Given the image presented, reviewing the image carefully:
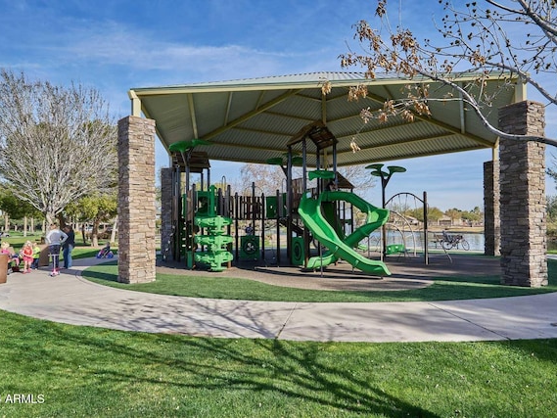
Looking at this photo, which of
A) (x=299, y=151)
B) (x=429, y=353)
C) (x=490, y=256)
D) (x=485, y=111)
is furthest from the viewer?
(x=299, y=151)

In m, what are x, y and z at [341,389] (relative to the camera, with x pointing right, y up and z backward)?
(0.64, -1.84, -3.76)

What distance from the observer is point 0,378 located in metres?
4.19

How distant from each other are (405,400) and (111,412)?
2753mm

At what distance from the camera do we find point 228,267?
47.2ft

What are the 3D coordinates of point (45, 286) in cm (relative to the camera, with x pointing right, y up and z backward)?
(-645, -214, -1040)

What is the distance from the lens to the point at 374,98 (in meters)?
17.1

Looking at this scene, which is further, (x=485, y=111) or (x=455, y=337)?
(x=485, y=111)

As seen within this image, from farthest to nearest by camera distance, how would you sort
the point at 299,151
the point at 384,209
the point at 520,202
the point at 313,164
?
the point at 313,164 > the point at 299,151 > the point at 384,209 > the point at 520,202

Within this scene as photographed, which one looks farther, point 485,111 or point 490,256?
point 490,256

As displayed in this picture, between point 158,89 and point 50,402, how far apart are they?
9327mm

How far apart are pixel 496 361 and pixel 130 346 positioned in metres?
4.68

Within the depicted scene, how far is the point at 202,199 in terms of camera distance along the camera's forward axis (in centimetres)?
1690

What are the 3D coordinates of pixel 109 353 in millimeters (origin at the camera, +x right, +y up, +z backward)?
(-2185, -1870, -4825)

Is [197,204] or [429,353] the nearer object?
[429,353]

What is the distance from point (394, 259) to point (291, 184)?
21.0 feet

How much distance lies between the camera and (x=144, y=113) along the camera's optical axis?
14096mm

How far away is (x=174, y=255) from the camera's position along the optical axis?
59.3 feet

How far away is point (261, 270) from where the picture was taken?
13.8 m

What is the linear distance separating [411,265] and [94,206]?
85.3ft

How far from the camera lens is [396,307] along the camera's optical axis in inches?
275

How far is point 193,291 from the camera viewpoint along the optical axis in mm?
9160

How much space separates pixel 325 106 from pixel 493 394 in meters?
16.1
